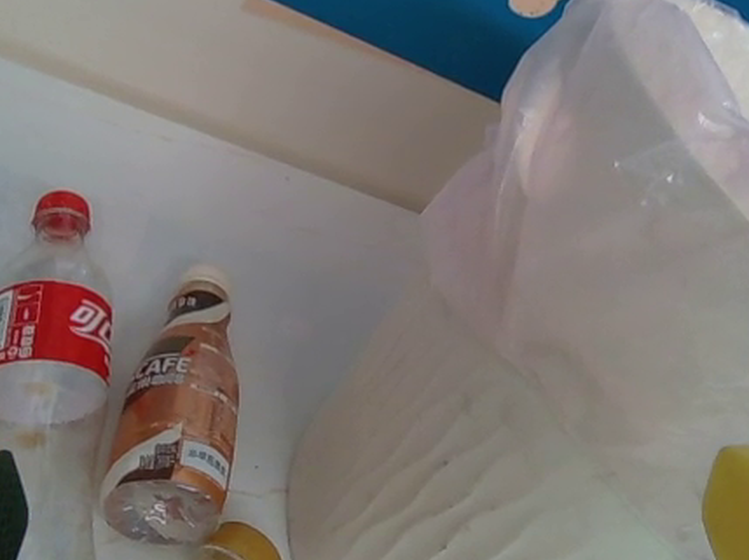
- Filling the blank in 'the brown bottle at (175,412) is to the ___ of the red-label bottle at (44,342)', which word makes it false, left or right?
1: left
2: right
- 1
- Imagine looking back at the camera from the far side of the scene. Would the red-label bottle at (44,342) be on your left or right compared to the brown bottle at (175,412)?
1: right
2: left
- 1
